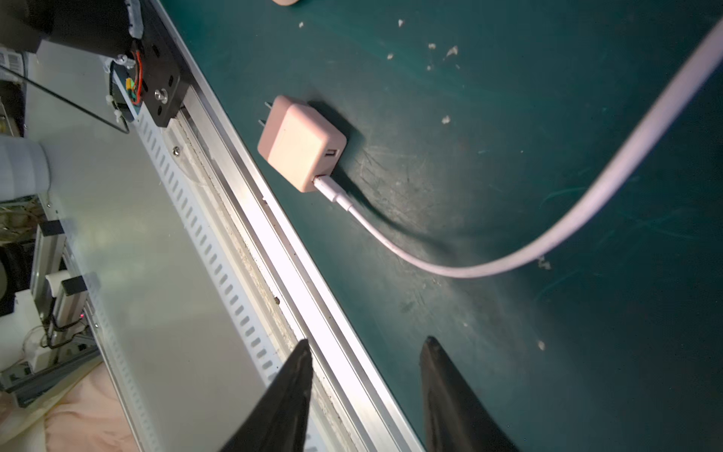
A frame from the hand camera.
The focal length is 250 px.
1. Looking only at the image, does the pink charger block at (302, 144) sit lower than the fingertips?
no
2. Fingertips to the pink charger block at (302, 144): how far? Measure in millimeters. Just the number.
113
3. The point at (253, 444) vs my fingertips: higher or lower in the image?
lower
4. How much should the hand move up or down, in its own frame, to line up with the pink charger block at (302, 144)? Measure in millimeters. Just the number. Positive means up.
53
